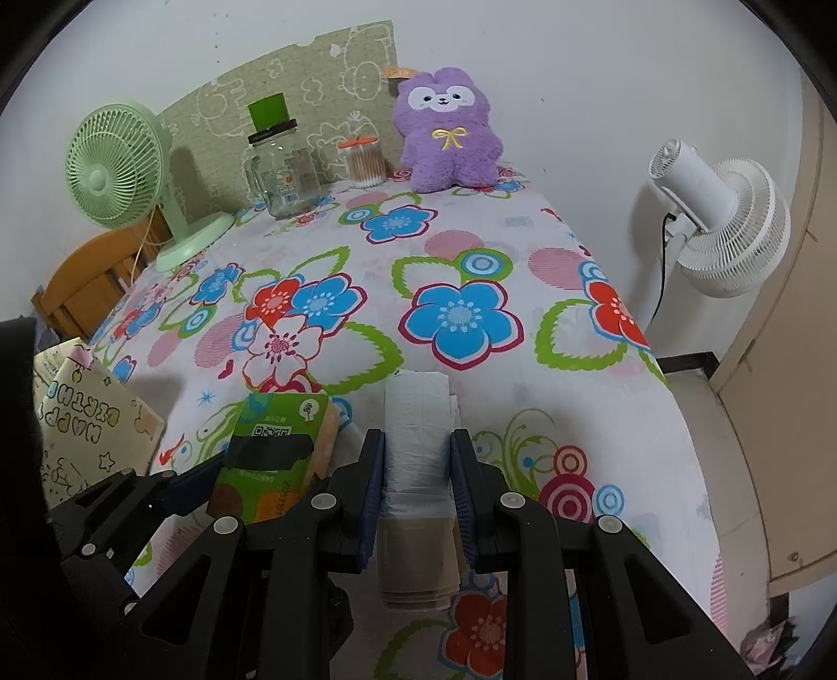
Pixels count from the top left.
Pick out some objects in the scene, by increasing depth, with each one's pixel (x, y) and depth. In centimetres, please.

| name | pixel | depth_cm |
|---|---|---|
| green box | [266, 113] | 30.0 |
| purple plush toy | [442, 117] | 32.7 |
| glass jar mug | [283, 170] | 35.7 |
| cotton swab container | [363, 156] | 39.7 |

